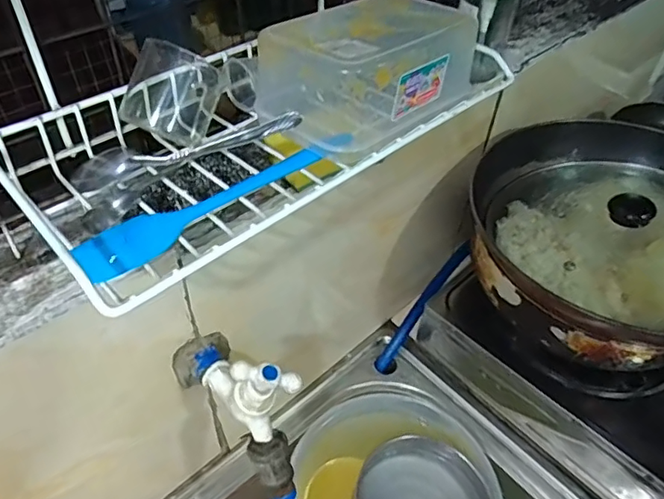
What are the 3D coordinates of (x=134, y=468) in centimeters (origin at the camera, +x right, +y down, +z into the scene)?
(-20.0, 22.2, 55.1)

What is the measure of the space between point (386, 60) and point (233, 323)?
0.29m

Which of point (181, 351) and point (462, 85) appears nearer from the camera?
point (462, 85)

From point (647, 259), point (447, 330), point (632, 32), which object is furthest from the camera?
point (632, 32)

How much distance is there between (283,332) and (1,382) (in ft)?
0.96

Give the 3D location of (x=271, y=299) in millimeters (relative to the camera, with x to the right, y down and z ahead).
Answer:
(-61, 50, 547)

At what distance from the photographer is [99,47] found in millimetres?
366

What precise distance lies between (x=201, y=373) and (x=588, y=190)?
18.95 inches

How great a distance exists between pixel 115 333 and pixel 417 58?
289 mm

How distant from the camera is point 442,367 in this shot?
74.5cm

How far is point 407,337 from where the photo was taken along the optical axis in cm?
77.7

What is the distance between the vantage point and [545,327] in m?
0.55

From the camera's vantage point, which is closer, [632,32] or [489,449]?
[489,449]

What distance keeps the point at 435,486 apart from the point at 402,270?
0.30 m

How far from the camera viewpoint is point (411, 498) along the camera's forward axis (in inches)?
25.05

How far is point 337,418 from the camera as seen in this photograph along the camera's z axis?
65.4cm

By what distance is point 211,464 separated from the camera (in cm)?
64.0

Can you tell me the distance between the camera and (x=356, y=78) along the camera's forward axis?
0.34 m

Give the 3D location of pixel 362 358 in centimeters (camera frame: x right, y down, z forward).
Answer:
(4.3, 15.1, 75.8)

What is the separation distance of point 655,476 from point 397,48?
48.7 cm

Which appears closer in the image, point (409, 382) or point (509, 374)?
point (509, 374)

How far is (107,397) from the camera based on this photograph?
431 mm

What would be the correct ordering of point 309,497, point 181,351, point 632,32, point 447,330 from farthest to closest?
point 632,32 > point 447,330 > point 309,497 > point 181,351
